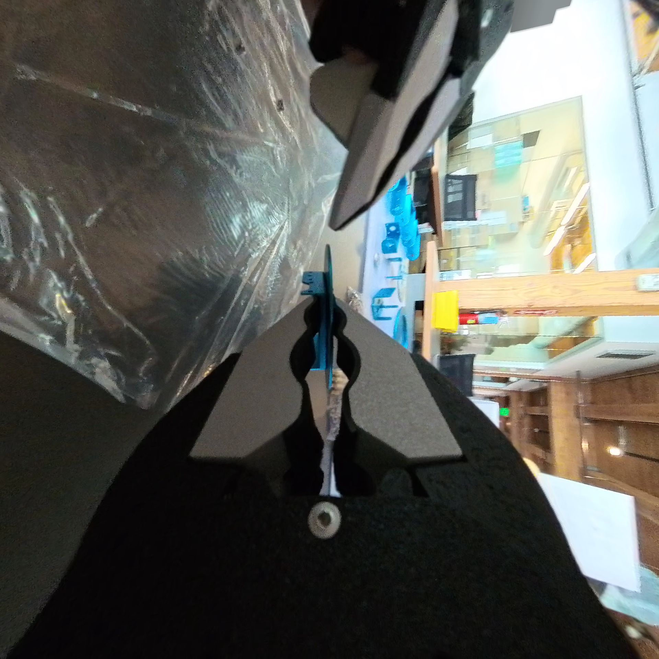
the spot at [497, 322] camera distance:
2402 mm
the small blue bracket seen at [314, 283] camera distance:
140 mm
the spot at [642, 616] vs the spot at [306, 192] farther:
the spot at [642, 616]
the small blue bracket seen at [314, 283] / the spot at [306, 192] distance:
125 mm
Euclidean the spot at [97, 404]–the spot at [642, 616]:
5013 mm
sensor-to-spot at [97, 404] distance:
97 mm
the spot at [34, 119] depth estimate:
82 mm
